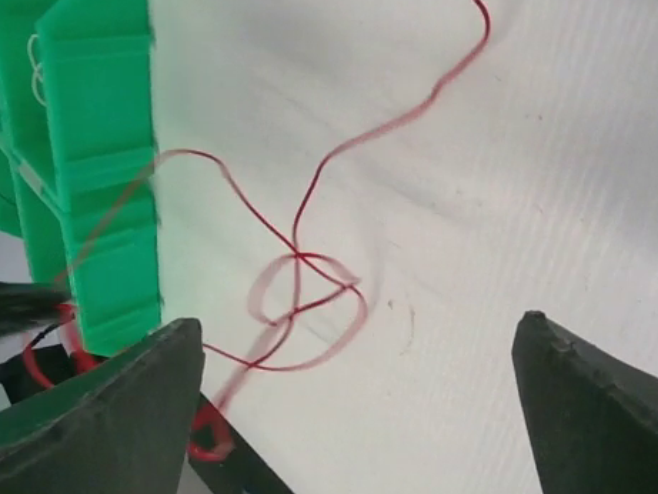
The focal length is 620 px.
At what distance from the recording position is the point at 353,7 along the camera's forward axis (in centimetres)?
29.8

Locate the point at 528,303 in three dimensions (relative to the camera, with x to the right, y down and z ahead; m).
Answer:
(0.088, 0.025, 0.267)

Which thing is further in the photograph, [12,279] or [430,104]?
[12,279]

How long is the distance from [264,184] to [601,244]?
228 millimetres

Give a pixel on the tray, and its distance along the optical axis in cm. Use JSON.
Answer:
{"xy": [64, 90], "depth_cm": 43.7}

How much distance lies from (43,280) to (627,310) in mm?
559

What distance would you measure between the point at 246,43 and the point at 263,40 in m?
0.018

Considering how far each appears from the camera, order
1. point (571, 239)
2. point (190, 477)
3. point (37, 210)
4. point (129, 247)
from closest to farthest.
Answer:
point (571, 239) → point (129, 247) → point (37, 210) → point (190, 477)

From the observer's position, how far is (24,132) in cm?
54.1

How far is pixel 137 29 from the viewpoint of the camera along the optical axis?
45.4 cm

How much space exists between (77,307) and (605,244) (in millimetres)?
446

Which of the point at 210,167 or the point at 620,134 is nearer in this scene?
the point at 620,134

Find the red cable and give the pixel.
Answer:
(297, 220)

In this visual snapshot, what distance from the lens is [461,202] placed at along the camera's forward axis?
0.281m

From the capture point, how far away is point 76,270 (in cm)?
51.3

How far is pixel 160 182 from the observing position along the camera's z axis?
52.4 cm

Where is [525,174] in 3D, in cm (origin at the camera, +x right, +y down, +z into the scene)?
(8.1, -3.0, 25.0)

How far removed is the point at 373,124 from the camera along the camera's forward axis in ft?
1.018

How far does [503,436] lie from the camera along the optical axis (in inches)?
11.86
